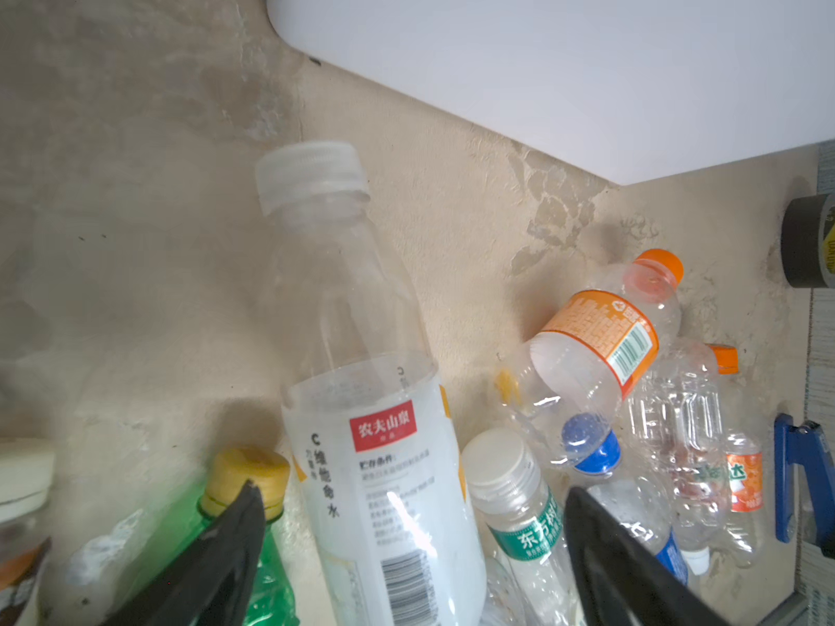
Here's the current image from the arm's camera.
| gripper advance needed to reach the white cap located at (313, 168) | 0.065 m. |
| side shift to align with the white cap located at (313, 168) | 0.033 m left. |
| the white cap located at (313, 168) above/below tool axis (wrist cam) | 0.072 m up. |
